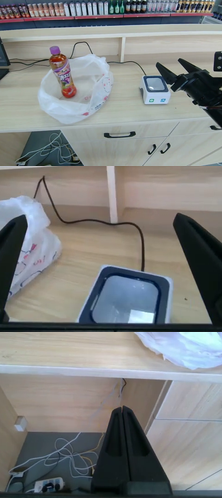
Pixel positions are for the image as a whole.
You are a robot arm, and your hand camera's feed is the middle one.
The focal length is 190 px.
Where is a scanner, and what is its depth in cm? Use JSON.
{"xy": [126, 301], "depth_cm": 21.4}
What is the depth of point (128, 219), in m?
0.502
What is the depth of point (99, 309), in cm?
21.0
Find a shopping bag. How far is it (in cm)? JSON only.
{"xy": [39, 242], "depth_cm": 34.8}
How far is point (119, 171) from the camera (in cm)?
46.2
